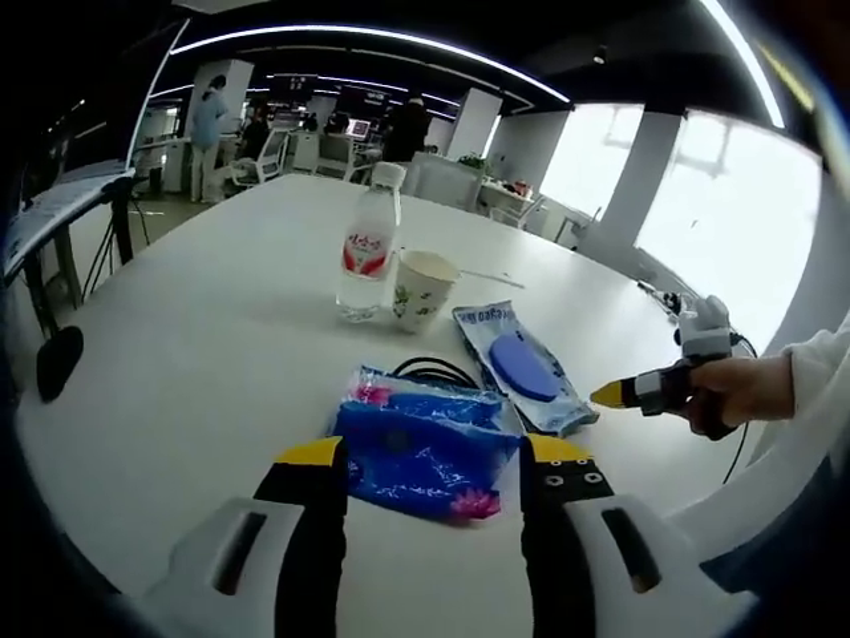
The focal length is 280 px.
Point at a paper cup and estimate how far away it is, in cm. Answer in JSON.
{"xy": [423, 286], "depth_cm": 29.5}
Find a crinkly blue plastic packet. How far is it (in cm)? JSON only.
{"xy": [419, 452], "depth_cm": 18.4}
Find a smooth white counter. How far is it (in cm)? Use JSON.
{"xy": [199, 332], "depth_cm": 21.8}
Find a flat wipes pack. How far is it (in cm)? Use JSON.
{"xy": [519, 366], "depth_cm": 32.6}
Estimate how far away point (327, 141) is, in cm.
224.1
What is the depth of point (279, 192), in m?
0.666
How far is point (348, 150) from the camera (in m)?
2.314
